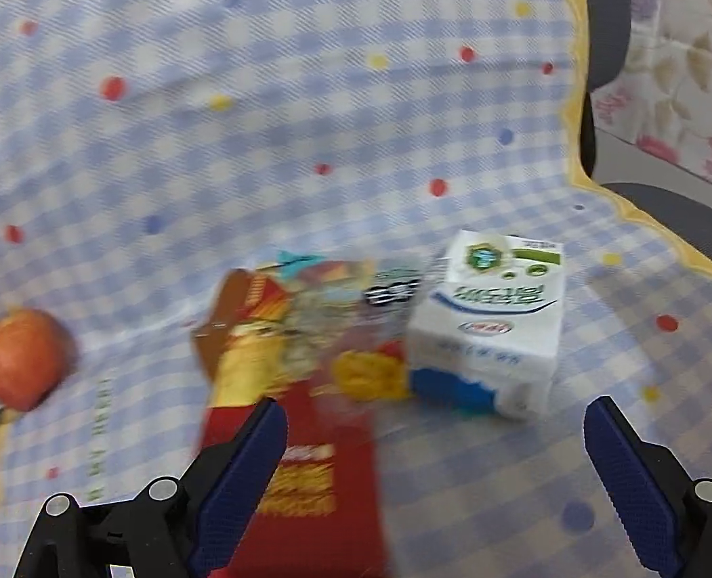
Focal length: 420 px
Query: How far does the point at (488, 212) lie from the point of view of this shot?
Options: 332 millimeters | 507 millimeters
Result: 332 millimeters
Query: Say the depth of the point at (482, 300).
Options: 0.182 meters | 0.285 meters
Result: 0.182 meters
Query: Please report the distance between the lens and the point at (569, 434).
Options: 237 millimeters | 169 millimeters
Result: 169 millimeters
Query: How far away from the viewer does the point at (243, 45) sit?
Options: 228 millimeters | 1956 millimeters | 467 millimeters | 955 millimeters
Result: 228 millimeters
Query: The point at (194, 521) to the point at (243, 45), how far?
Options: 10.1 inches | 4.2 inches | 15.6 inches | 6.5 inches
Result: 10.1 inches
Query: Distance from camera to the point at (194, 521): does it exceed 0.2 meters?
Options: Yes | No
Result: No
